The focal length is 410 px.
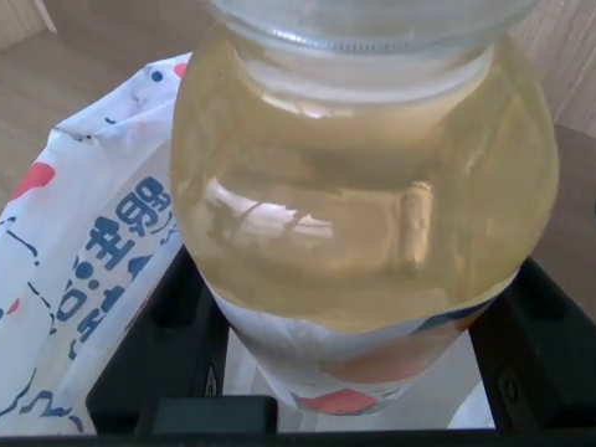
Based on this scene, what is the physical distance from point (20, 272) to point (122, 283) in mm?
62

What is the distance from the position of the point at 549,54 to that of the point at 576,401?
1.074ft

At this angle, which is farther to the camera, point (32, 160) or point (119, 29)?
point (119, 29)

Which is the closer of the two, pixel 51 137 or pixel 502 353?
pixel 502 353

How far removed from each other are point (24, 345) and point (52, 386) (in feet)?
0.107

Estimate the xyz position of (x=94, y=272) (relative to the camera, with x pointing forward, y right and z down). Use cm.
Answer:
(20.4, -10.2, 2.5)

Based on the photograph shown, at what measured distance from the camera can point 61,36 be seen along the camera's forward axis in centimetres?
42.2

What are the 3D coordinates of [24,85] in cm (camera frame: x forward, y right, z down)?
(37.5, -25.3, -12.9)

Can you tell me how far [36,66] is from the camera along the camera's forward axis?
39.2 centimetres

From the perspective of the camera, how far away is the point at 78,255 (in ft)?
0.630

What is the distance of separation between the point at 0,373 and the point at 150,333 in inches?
3.79

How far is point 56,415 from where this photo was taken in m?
0.173

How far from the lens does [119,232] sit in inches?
8.50

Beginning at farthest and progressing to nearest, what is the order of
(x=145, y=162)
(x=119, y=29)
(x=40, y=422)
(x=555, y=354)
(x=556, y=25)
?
(x=119, y=29) → (x=556, y=25) → (x=145, y=162) → (x=40, y=422) → (x=555, y=354)

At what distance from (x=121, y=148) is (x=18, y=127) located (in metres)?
0.204

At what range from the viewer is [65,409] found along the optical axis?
0.583 feet

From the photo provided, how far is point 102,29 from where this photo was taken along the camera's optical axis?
16.99 inches

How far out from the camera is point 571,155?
13.37 inches

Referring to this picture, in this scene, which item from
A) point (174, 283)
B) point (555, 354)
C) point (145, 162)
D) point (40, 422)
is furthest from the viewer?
point (145, 162)

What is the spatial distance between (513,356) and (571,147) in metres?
0.338

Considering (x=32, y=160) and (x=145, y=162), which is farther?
(x=32, y=160)

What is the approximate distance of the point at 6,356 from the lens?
141mm

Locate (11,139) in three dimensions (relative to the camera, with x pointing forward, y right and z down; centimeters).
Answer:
(33.4, -23.6, -6.9)
